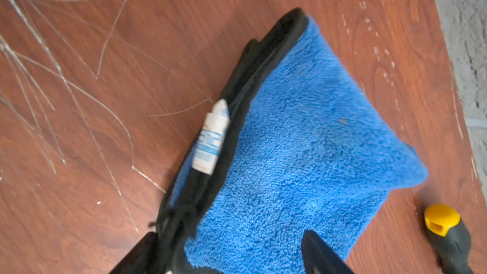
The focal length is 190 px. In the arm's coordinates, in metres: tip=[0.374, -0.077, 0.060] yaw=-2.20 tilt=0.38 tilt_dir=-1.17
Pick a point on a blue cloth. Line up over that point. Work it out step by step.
Blue cloth: at (309, 158)
Where the gripper would land: (224, 203)
Error right in the image ≈ 0.059 m
Error up in the image ≈ 0.029 m
Image right, in the arm's axes = (cos(yaw), sin(yaw)) = (cos(-2.20), sin(-2.20)) = (-0.589, -0.808)
Image up, in the arm's axes = (-sin(yaw), cos(yaw)) = (0.808, -0.589)
Move = error right · image right + error up · image up = 0.059 · (-0.589, -0.808) + 0.029 · (0.808, -0.589) = (-0.011, -0.065) m
Target = tip + move = (0.374, -0.077) + (-0.011, -0.065) = (0.363, -0.142) m
Distance to move = √((-0.011)² + (-0.065)²) = 0.066 m
Lined up before moving (within 0.02 m)? 0.066 ≥ 0.02, so no
